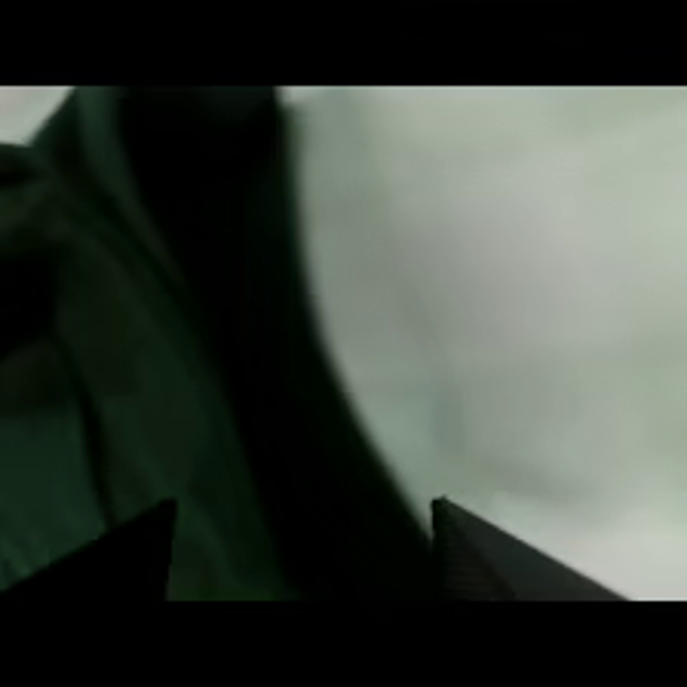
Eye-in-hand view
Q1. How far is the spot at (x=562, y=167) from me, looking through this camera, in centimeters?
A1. 15.5 centimeters

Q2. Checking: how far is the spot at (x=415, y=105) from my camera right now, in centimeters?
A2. 16.8 centimeters

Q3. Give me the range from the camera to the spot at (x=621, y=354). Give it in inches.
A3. 6.4 inches

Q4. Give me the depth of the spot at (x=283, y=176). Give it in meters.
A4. 0.190 meters

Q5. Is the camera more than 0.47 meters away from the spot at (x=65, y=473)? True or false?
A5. False

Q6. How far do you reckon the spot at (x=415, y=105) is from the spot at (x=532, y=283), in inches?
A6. 2.0 inches

